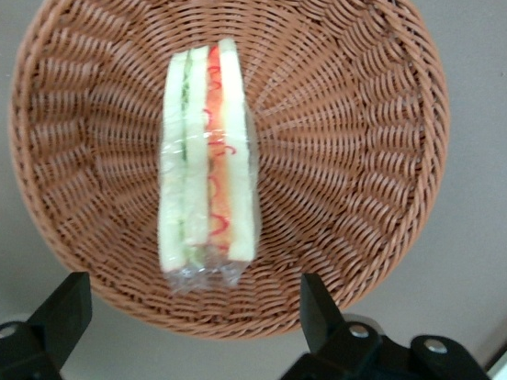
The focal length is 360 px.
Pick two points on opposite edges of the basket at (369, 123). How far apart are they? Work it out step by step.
True size ~ 29.0 cm
Edges: (10, 139), (447, 139)
Size in the image = 447 - 10 = 437 px
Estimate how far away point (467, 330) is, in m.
0.320
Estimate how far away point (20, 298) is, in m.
0.340
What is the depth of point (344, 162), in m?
0.275
